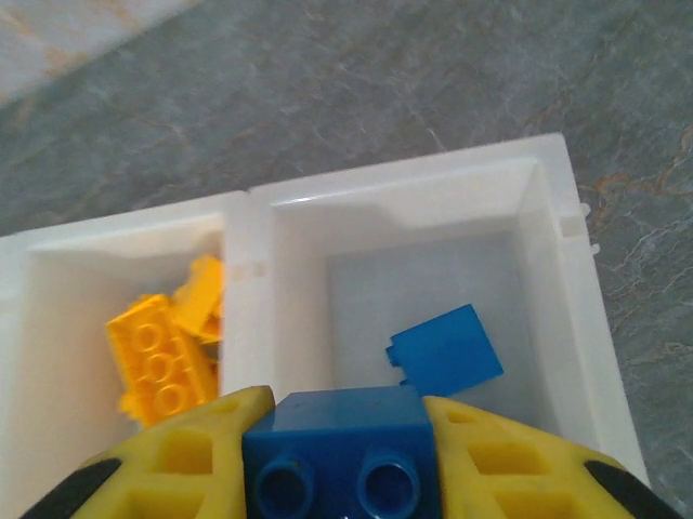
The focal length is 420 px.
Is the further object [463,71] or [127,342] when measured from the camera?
[463,71]

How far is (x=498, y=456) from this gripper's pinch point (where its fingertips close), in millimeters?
33

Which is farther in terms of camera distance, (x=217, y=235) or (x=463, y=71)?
(x=463, y=71)

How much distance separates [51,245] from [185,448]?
16.7 centimetres

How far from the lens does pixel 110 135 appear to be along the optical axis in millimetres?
311

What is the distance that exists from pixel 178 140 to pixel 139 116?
44 millimetres

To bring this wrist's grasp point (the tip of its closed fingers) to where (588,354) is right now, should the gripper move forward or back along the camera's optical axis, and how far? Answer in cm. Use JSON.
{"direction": "forward", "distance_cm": 3.6}

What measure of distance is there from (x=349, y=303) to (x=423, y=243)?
0.167 ft

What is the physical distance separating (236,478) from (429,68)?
255 millimetres

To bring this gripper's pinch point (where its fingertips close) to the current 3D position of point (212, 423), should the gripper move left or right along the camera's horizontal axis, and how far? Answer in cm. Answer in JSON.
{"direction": "left", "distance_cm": 2.5}

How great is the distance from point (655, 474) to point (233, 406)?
19.0 centimetres

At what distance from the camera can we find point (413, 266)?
0.732 ft

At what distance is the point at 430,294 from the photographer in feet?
0.717

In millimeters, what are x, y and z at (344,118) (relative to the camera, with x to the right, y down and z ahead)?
(-4, -86, 264)

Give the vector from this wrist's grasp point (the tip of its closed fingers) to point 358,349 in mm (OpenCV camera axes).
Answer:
(4, 14, 127)

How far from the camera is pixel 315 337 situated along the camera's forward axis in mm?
202

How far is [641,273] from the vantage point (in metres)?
0.199

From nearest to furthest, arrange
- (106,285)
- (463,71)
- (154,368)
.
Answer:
1. (154,368)
2. (106,285)
3. (463,71)

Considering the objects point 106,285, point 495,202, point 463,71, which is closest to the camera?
point 495,202

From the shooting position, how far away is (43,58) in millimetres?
353

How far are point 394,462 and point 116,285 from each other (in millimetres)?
221

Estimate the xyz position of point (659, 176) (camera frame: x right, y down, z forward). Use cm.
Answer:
(15.4, -3.9, 20.8)

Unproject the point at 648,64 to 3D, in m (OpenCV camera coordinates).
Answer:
(0.159, -0.103, 0.225)

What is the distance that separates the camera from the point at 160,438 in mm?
70

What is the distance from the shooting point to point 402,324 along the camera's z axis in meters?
0.218

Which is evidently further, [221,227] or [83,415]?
[83,415]

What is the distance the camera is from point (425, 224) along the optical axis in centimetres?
19.4
